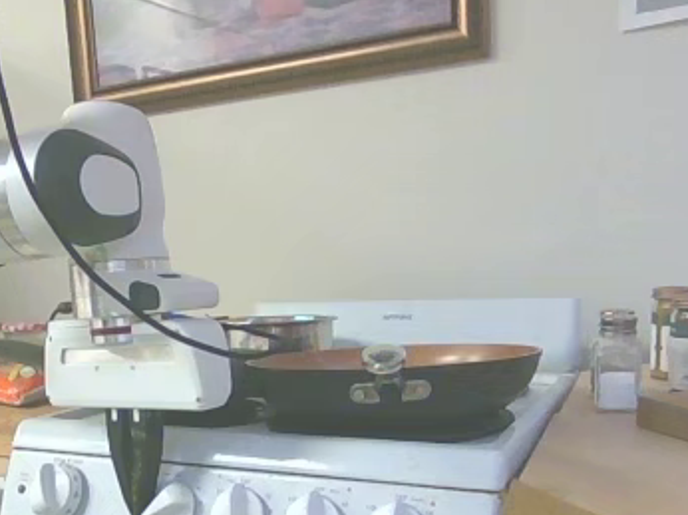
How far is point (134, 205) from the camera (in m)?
0.605
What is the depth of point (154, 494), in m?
0.693
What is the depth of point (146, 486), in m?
0.683
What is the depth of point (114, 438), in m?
0.692
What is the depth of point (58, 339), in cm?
71.3
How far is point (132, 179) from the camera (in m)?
0.603
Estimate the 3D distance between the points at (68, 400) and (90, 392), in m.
0.033
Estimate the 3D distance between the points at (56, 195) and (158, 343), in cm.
15.0
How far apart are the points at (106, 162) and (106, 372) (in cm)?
18.8
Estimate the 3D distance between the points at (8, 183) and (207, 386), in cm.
20.8
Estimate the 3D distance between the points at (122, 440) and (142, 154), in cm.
24.4
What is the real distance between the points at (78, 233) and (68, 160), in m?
0.051
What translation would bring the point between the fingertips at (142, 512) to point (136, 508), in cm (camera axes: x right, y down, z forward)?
-0.3, -0.6, -1.2
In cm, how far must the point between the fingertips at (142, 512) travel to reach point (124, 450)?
5.8
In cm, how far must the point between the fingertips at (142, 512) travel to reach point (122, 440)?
6.7
